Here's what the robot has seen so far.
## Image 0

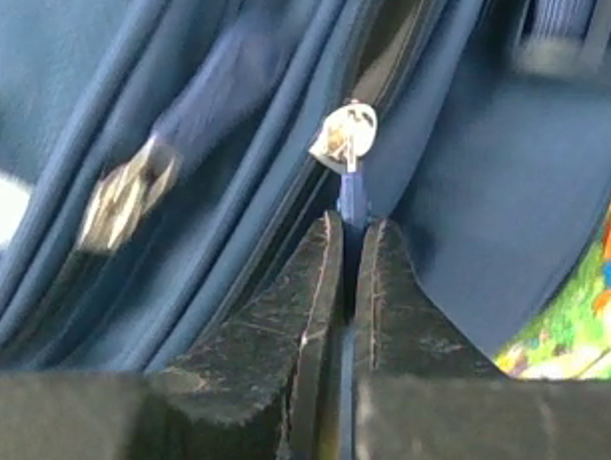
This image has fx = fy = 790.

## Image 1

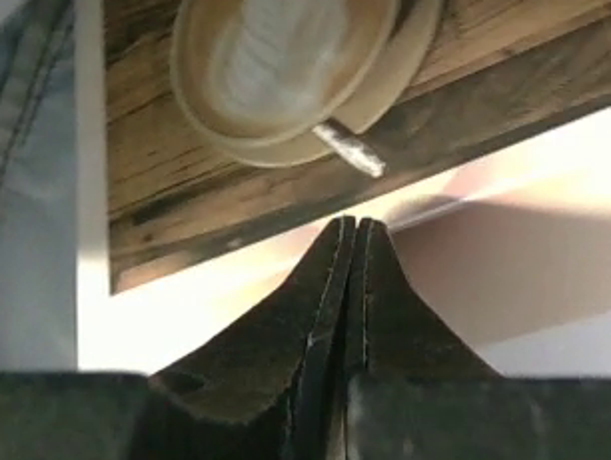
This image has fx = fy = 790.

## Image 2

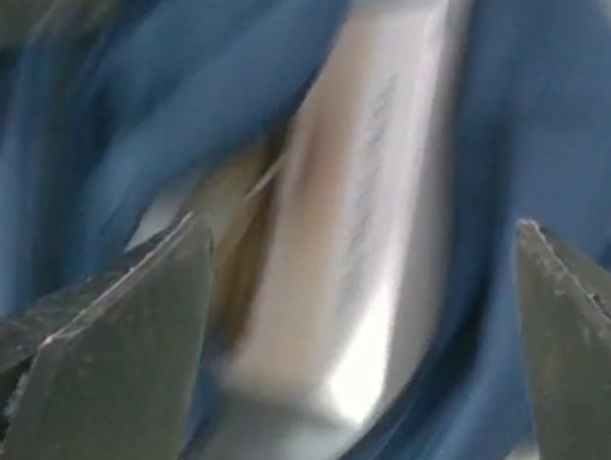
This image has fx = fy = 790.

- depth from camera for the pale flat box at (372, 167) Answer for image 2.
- approximately 252 mm
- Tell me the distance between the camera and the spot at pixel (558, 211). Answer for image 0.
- approximately 166 mm
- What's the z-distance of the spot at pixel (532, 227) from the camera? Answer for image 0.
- approximately 169 mm
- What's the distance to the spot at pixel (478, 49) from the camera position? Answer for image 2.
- approximately 261 mm
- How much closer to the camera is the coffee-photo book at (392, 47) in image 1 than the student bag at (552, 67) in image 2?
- 108 mm
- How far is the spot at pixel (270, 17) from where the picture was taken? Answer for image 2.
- approximately 208 mm
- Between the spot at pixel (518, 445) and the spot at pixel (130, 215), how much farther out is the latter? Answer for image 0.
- approximately 122 mm
